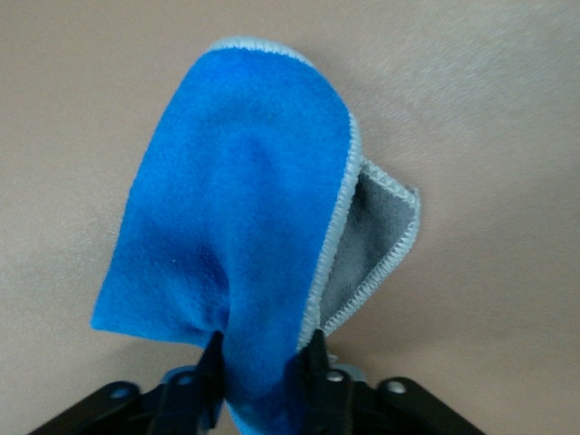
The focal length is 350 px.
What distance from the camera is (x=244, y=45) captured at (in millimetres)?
135

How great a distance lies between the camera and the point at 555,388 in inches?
6.10

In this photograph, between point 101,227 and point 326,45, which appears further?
point 101,227

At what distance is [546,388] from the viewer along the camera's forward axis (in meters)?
0.15

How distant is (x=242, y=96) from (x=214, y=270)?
0.07 metres

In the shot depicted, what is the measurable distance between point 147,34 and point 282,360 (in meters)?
0.15

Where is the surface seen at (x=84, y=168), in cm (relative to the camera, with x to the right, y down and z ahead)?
(-9.8, -2.4, 16.4)

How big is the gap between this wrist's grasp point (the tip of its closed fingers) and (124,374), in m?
0.08

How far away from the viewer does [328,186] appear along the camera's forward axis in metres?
0.12

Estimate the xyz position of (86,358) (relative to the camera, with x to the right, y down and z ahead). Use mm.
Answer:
(-105, 71, 178)

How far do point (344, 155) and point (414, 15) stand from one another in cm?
7.1

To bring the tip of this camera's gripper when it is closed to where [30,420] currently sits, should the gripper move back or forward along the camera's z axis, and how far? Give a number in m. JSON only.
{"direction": "forward", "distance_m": 0.023}

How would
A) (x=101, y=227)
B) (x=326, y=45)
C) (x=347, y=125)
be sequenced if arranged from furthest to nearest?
(x=101, y=227), (x=326, y=45), (x=347, y=125)

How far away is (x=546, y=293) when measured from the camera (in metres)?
0.15

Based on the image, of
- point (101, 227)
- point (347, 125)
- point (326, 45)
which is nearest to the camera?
point (347, 125)

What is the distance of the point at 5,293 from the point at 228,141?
0.483ft

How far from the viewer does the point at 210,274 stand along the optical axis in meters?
0.14

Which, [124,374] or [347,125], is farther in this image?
[124,374]

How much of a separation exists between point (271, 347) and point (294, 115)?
0.08 meters

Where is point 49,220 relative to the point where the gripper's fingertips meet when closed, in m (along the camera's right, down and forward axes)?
(-0.108, -0.059, 0.006)

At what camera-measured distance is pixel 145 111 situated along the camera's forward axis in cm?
15.8

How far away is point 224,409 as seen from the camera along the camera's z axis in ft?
0.58

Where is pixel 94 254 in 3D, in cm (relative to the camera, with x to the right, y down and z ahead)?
(-9.6, 1.7, 17.0)

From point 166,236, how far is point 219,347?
0.163 ft

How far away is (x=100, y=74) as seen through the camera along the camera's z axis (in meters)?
0.16

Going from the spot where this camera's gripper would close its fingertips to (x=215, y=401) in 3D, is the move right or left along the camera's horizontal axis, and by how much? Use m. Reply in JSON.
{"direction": "left", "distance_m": 0.018}

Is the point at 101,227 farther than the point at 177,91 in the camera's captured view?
Yes
